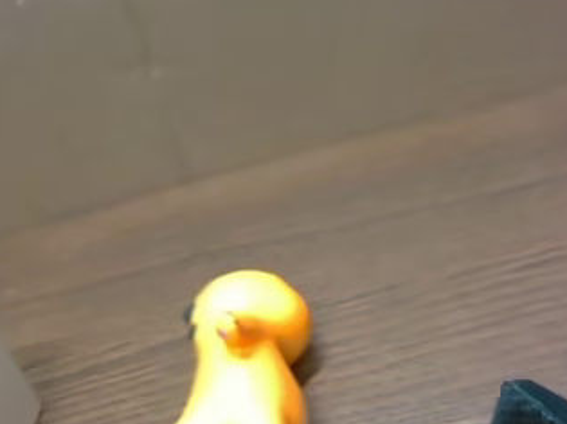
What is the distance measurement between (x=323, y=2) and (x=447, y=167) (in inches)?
7.51

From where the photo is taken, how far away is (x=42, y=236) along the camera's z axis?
0.606 m

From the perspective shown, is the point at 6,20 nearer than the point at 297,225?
No

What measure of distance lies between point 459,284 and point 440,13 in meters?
0.293

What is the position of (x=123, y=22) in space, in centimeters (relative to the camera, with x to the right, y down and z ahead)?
(-15.5, -18.3, 54.4)

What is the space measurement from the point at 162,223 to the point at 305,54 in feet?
0.708

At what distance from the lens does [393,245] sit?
0.441 m

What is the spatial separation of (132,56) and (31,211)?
8.56 inches

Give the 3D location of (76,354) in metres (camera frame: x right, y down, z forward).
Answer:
(-0.154, 0.106, 0.418)

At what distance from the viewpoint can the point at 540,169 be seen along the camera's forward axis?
1.575 feet

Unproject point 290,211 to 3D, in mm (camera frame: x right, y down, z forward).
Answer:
(4, -1, 524)

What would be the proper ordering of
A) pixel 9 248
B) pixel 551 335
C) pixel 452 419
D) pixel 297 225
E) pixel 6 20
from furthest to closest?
pixel 9 248
pixel 6 20
pixel 297 225
pixel 551 335
pixel 452 419

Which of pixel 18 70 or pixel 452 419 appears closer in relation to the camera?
pixel 452 419

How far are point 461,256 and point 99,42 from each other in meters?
0.382

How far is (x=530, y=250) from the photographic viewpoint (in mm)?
400

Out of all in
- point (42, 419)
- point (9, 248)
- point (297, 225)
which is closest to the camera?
point (42, 419)

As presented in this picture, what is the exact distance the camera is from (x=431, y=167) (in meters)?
0.525

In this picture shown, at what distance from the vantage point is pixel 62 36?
545 millimetres

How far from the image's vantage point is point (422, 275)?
403 millimetres

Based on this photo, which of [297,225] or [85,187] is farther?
[85,187]

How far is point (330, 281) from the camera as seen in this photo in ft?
1.389

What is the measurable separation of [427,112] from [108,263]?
0.349 metres

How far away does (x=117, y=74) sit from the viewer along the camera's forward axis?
1.860 ft
